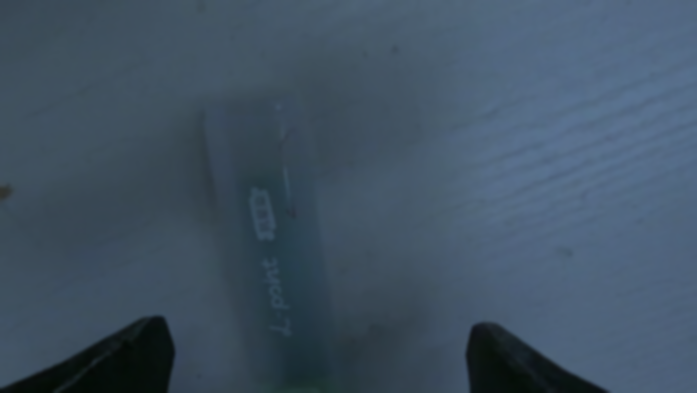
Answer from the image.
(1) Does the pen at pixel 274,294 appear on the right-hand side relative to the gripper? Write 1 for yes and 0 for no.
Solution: 0
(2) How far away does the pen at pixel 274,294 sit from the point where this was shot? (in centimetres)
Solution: 15.9 cm
